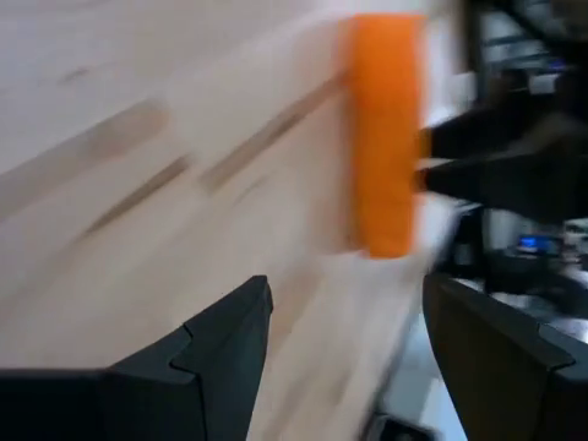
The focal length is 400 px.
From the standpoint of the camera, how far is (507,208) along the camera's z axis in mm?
204

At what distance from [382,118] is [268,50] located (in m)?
0.085

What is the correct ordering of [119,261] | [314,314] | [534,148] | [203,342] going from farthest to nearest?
1. [314,314]
2. [534,148]
3. [119,261]
4. [203,342]

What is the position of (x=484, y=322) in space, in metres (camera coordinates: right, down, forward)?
(0.036, 0.019, 0.073)

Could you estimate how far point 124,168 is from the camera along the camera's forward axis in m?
0.127

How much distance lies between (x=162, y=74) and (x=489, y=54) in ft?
1.472

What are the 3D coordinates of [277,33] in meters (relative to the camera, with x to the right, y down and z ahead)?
(-0.007, -0.086, 0.183)

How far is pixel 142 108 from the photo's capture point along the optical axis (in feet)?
0.428

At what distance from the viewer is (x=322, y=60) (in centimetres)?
21.5

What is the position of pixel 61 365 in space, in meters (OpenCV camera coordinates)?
(-0.066, 0.041, 0.115)

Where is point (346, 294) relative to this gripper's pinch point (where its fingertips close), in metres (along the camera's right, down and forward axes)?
(0.018, 0.028, 0.147)

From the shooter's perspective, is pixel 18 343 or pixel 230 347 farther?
pixel 18 343

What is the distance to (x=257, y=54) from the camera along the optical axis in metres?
0.174

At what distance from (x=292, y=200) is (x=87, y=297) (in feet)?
0.348

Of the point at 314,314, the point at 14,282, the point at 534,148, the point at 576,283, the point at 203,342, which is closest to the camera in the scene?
the point at 203,342

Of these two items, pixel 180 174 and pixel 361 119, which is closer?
pixel 180 174

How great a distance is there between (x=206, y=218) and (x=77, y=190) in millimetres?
49

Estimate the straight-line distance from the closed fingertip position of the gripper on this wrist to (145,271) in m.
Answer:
0.071

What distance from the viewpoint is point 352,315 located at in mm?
265

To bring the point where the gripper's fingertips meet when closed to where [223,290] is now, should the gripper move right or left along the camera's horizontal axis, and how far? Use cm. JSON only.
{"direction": "left", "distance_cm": 4.5}

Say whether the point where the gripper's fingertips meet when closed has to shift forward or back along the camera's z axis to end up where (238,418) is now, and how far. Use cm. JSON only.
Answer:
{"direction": "back", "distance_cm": 3.2}

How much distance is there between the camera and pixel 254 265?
180 millimetres

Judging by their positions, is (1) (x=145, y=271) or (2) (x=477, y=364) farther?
(1) (x=145, y=271)

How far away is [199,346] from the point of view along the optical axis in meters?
0.065

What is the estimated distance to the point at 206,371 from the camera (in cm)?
5.9

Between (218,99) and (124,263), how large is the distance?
0.071 meters

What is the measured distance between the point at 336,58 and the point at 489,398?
0.658ft
